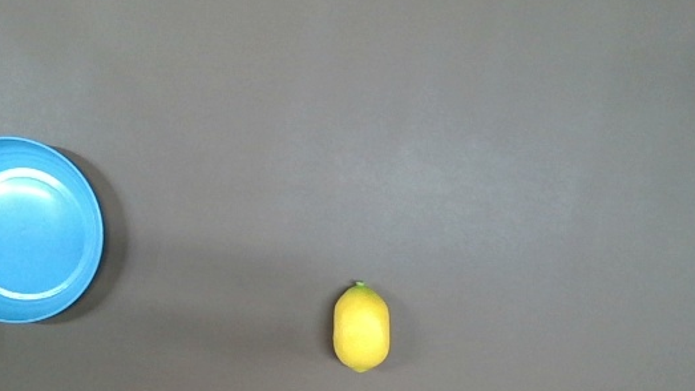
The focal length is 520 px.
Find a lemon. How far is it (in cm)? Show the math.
Location: (362, 327)
Endpoints: (359, 373), (363, 282)
Size in pixels = √((363 - 359)² + (373 - 282)²) = 91 px
Physical size ≈ 9.3 cm
Depth = focal length × physical size / size in pixels = 520 × 9.3 / 91 = 53.1 cm
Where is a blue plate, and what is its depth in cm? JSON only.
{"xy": [12, 230], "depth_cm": 55.4}
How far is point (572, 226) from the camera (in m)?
0.549
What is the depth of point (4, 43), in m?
0.547
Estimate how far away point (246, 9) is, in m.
0.537
